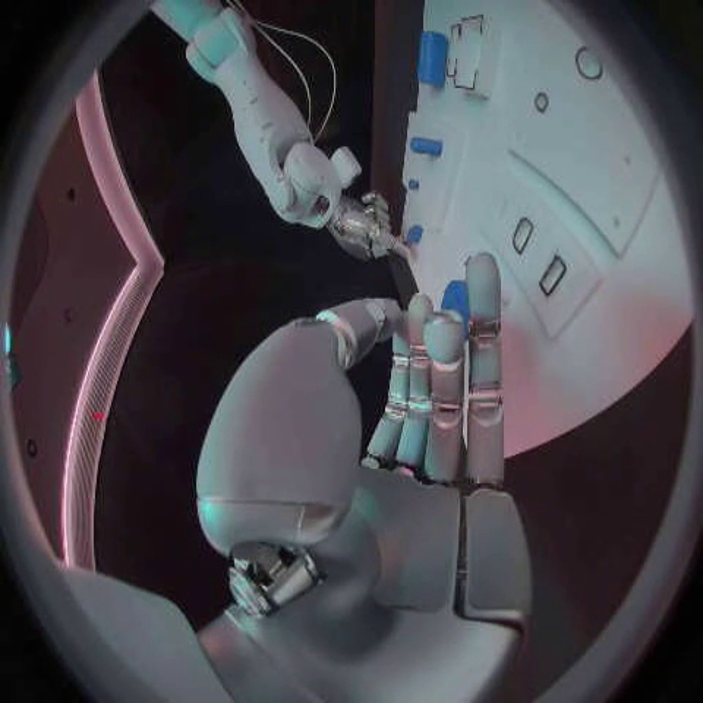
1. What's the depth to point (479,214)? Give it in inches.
The depth of point (479,214) is 6.2in.
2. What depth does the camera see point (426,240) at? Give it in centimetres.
Point (426,240) has a depth from the camera of 29.4cm.
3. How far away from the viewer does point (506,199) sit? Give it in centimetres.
Point (506,199) lies at roughly 11.8cm from the camera.
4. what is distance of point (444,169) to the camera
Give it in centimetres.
The depth of point (444,169) is 18.9cm.
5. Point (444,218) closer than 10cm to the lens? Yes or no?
no
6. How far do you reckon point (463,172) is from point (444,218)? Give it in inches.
The 3D distance between point (463,172) and point (444,218) comes to 2.5in.
